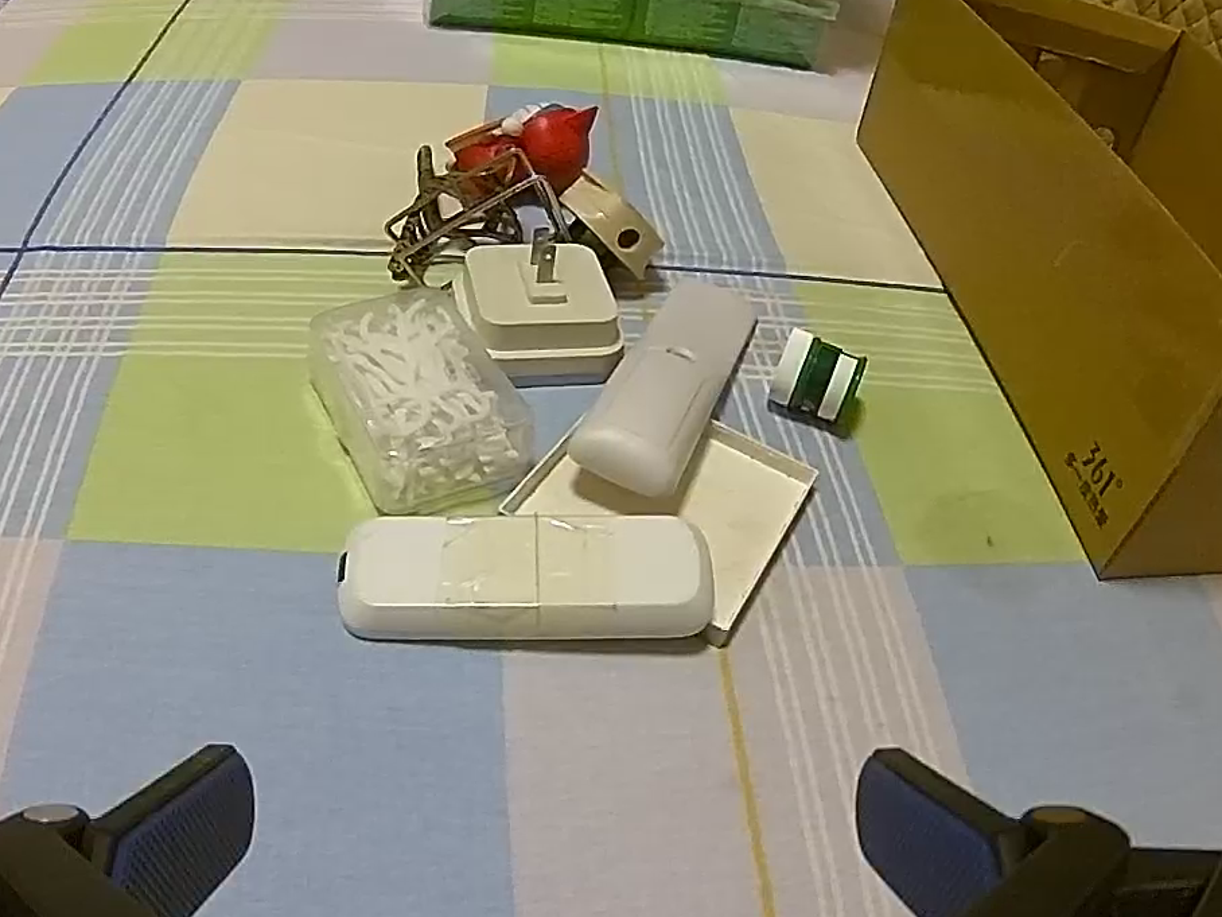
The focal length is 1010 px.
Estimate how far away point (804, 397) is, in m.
0.387
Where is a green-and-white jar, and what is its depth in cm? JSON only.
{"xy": [817, 379], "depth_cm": 38.3}
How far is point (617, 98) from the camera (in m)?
0.566
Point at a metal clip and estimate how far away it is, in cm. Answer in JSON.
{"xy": [446, 218], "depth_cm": 42.8}
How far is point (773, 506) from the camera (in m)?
0.365
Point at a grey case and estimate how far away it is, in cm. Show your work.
Pixel: (665, 393)
Endpoints: (620, 362), (717, 410)
Size in the image = sqrt((717 - 620)^2 + (410 - 362)^2) = 108 px
True size ≈ 4.0 cm
Depth = focal length * true size / size in the image = 1010 * 4.0 / 108 = 37.4 cm
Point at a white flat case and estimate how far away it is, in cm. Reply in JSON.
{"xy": [522, 579], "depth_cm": 30.2}
